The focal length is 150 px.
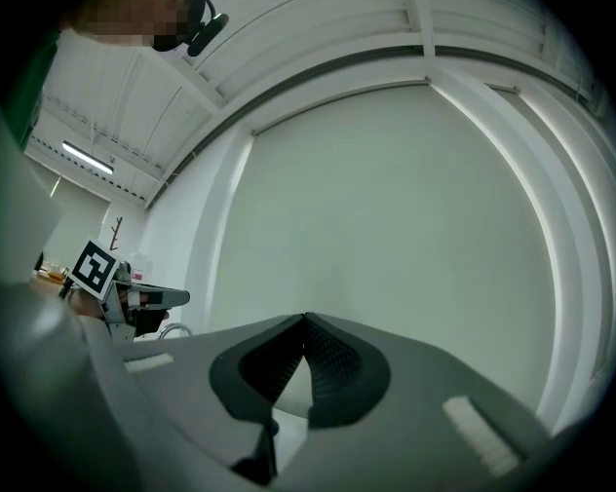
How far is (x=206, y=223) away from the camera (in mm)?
813

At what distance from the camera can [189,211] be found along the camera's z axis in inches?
36.17

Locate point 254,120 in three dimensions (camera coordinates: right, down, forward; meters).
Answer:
(-0.541, -1.280, 1.175)

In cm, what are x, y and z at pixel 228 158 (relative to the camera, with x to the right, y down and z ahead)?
(-63.5, -70.0, 98.9)

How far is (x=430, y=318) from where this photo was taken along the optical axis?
12.84 inches

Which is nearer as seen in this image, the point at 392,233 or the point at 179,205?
the point at 392,233

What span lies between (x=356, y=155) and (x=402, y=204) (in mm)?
345

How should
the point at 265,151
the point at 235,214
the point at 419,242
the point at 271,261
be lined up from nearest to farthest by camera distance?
the point at 419,242 → the point at 271,261 → the point at 235,214 → the point at 265,151

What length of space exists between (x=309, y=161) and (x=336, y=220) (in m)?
0.428

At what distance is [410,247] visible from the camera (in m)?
0.412

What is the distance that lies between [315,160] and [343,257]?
561 mm

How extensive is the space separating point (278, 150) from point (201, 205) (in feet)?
2.147

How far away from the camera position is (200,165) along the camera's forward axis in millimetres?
1253

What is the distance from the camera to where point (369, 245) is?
0.472m

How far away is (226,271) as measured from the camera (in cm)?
73.0

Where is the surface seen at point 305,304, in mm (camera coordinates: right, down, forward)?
(-9, 205, 496)

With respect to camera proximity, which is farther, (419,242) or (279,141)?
(279,141)

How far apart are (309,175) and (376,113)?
635 mm

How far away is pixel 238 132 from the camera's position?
1.084m

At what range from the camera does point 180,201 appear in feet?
3.783

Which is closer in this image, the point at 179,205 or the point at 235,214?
the point at 235,214

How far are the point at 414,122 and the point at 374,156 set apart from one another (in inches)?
15.03

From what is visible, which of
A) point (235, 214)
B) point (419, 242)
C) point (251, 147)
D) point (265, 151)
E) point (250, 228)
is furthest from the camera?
point (251, 147)
